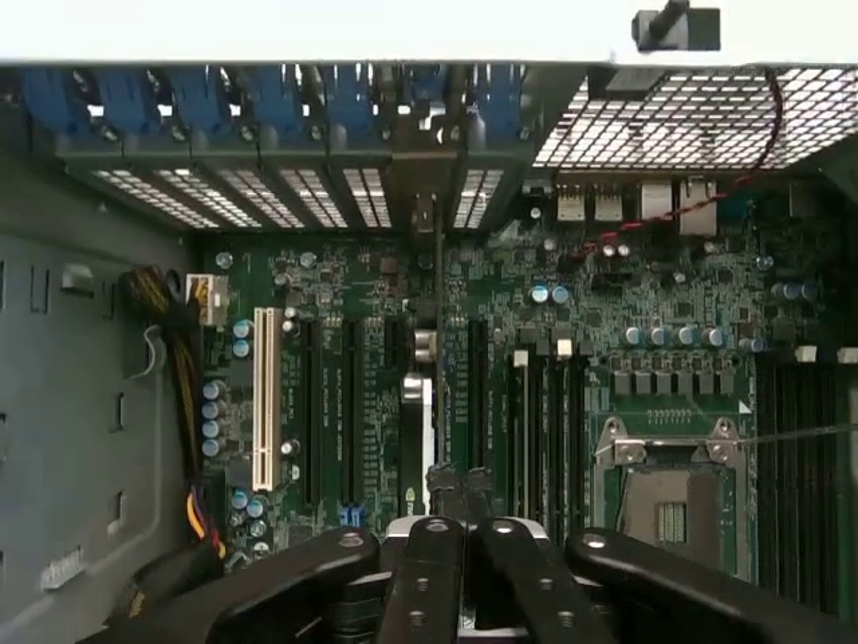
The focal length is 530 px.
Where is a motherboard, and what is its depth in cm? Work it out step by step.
Location: (555, 362)
Endpoints: (205, 370), (824, 389)
Size in pixels = √((824 − 205)² + (389 − 370)²) = 619 px
Physical size ≈ 30.9 cm
Distance from the camera = focal length × physical size / size in pixels = 530 × 30.9 / 619 = 26.5 cm
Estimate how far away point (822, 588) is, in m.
0.257
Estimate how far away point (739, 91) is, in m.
0.156
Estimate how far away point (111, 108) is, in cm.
14.3
